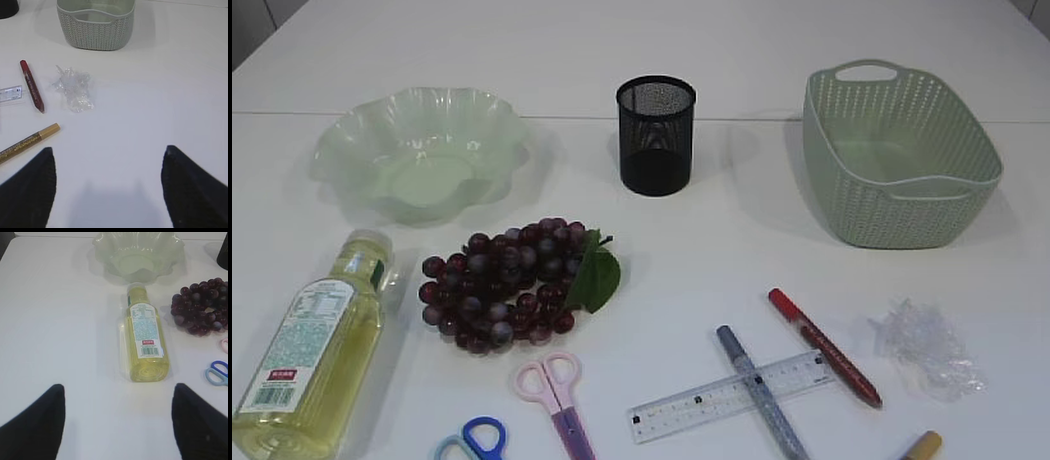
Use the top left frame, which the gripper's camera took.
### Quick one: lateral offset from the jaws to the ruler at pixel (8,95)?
left by 16 cm

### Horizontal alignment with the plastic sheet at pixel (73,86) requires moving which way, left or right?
left

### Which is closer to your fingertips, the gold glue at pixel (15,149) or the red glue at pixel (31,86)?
the gold glue

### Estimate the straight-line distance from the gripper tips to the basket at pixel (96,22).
roughly 36 cm

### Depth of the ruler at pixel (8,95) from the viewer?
roughly 40 cm

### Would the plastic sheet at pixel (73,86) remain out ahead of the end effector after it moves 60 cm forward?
no

